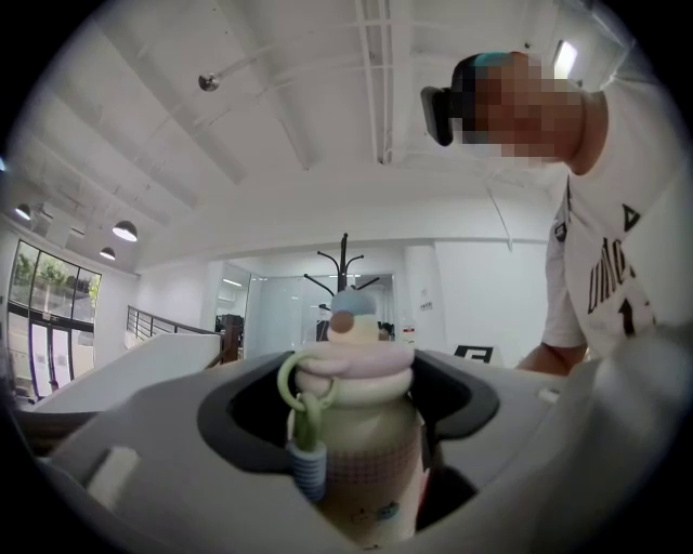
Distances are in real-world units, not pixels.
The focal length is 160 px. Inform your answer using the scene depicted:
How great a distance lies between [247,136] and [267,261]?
2.99m

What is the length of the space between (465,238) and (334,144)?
85.48 inches

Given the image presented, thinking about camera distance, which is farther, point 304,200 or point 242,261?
point 242,261

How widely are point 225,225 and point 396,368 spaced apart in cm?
321.9

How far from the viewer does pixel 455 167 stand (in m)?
1.89

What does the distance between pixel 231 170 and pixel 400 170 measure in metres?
2.90

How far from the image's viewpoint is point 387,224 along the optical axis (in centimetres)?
182.3

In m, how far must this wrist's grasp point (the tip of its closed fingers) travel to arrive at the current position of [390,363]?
0.04

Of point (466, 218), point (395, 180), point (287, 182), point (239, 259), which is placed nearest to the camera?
point (466, 218)

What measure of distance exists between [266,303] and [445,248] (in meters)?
4.05

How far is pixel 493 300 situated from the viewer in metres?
1.45

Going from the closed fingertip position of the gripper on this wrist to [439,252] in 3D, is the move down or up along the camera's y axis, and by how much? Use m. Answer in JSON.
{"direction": "up", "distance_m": 0.305}

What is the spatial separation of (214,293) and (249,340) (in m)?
1.44

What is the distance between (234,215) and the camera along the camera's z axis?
234.7cm

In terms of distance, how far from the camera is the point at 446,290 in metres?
1.56

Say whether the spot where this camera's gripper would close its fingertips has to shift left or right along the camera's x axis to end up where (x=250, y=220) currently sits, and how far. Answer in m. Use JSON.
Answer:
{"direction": "left", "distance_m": 1.526}

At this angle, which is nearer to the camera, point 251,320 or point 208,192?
point 208,192

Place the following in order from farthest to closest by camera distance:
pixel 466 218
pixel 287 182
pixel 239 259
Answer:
pixel 239 259, pixel 287 182, pixel 466 218

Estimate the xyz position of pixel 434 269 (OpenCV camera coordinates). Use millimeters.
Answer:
(1010, -59, 1786)

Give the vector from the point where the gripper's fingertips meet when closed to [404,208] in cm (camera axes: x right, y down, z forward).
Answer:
(67.2, -87.2, 174.7)

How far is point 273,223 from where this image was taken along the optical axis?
2123 millimetres

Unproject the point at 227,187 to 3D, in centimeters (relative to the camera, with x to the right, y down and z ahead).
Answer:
(-240.5, -174.3, 258.1)

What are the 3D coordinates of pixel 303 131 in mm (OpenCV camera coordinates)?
(-620, -1985, 1775)

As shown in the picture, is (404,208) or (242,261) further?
(242,261)

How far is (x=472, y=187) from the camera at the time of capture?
5.931ft

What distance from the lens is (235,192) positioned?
253.0 cm

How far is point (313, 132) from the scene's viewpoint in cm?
179.7
